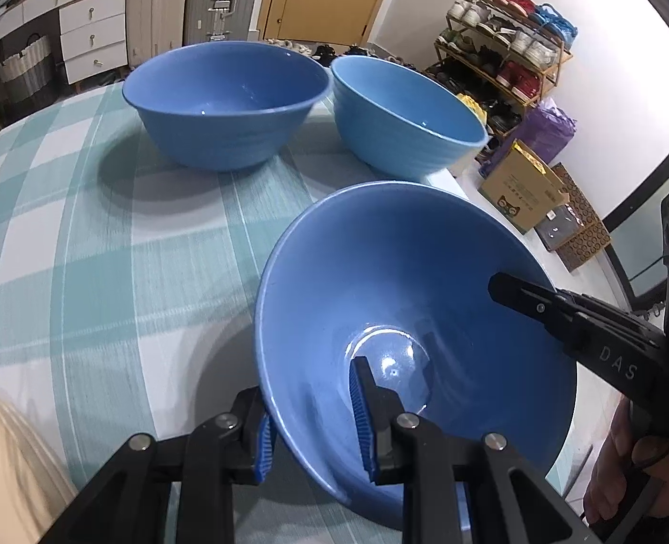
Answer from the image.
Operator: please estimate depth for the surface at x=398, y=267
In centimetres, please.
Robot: 17.7cm
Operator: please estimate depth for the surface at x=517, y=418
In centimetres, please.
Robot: 13.1cm
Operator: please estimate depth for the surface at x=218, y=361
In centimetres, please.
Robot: 15.9cm
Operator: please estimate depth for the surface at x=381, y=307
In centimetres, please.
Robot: 18.0cm
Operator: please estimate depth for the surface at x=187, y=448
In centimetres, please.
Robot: 5.8cm
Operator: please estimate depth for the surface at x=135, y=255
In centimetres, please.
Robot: 17.3cm
